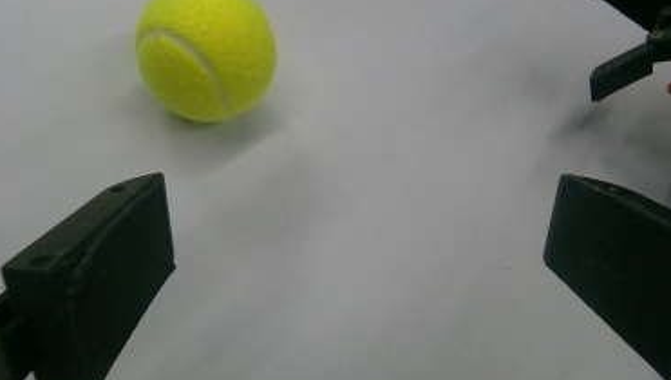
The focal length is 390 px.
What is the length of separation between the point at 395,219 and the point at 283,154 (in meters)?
0.071

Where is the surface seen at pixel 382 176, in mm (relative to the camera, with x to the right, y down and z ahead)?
(27, -8, 229)

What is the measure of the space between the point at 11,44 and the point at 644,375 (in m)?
0.382

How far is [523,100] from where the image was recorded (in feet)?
0.990

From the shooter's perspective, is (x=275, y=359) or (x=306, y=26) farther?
(x=306, y=26)

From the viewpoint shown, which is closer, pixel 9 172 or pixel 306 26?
pixel 9 172

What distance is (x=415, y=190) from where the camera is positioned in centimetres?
23.1

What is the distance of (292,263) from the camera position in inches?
7.43

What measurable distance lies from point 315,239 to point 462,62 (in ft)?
0.632

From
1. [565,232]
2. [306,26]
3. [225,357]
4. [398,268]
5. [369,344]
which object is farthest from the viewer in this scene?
[306,26]

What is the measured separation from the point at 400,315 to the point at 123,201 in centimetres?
15.1

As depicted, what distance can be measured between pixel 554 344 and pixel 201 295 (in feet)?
0.596

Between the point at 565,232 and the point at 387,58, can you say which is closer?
the point at 565,232

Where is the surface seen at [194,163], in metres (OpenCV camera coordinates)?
(-0.072, -0.013, 0.198)

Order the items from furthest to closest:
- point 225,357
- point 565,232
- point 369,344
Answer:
point 369,344
point 225,357
point 565,232

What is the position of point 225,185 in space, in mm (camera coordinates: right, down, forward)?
(-56, -2, 197)

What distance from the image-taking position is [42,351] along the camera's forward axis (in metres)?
0.060

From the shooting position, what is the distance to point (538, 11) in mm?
367

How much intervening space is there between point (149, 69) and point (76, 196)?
0.067 meters

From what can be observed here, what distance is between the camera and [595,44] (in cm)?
36.8

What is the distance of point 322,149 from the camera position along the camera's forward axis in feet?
0.739

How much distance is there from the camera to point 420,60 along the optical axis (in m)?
0.289

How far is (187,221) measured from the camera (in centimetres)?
18.3
